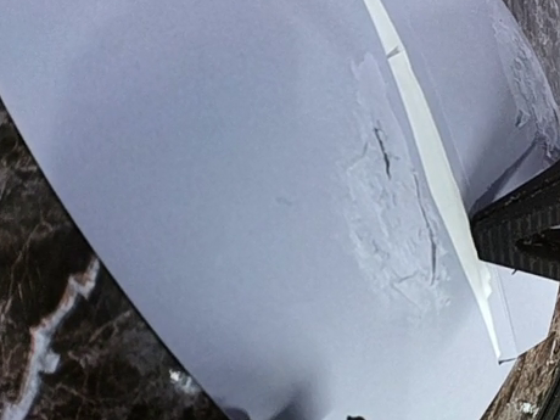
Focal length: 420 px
**If I'm looking through this camera, how far away is point (536, 301)?**
173 mm, roughly.

**If I'm looking through this camera, how far away is point (379, 169)?**
112 mm, roughly.

**If I'm looking through this camera, how far away is point (471, 134)?**
137 mm, roughly.

